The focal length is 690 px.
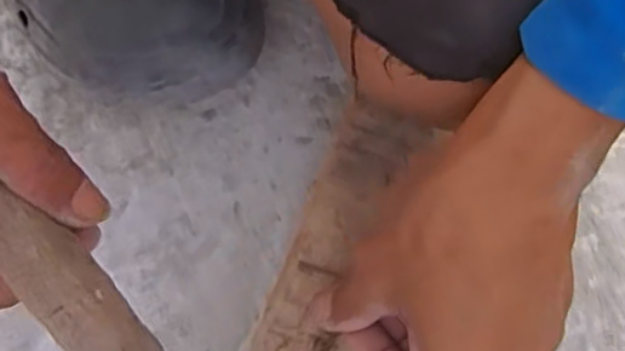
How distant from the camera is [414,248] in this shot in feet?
0.738

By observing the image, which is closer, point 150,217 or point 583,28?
point 583,28

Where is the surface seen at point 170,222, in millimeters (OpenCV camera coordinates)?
(-70, 24, 374)

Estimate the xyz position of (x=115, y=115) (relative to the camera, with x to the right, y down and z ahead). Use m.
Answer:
(-0.101, -0.032, 0.392)

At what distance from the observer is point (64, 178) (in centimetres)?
28.0

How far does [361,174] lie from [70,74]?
15.4 cm

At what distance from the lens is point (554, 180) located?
0.208 meters

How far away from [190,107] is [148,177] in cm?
4.4

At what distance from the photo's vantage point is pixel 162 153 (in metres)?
0.384

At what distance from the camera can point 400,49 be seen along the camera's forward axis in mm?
237

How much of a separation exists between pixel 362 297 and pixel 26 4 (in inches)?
9.47

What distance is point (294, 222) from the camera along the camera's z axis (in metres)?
0.362

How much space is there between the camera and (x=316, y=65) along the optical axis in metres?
0.389

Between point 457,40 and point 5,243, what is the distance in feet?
0.552

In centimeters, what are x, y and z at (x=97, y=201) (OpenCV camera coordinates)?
(-8.1, 1.0, 29.1)

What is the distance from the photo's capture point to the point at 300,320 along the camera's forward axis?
0.311m

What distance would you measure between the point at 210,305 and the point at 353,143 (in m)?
0.108

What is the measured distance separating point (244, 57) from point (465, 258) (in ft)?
0.603

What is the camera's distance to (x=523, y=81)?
201mm
